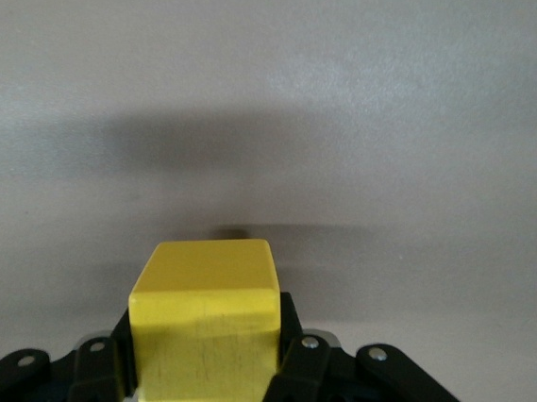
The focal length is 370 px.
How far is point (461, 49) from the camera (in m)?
0.164
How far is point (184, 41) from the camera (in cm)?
17.7
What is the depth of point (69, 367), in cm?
11.1
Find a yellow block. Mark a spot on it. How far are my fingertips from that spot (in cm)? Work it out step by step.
Where the fingertips would meet: pixel (213, 309), depth ≈ 16.4 cm
Yellow block: pixel (204, 307), depth ≈ 11.6 cm
Forward = object depth − fingertip depth = 11.6 − 16.4 = -4.8 cm
Right of the fingertips ≈ 0.0 cm
Down from the fingertips ≈ -1.8 cm
Straight-line distance = √(forward² + right² + down²) = √((-4.8)² + 0.0² + (-1.8)²) = 5.1 cm
